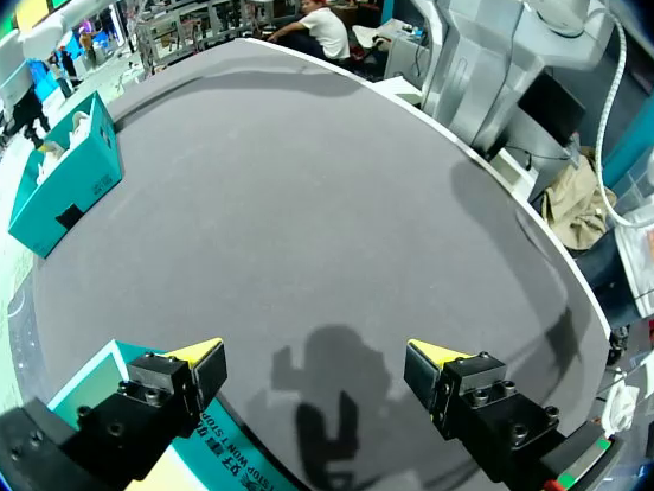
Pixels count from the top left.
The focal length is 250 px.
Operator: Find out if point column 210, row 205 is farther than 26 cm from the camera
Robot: yes
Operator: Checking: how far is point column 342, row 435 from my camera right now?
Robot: ~23.1 cm
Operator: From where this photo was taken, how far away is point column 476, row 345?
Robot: ~28.3 cm
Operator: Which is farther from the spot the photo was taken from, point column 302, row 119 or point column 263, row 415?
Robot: point column 302, row 119
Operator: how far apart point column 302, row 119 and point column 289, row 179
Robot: ~17.3 cm
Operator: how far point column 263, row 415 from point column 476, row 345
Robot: ~29.3 cm
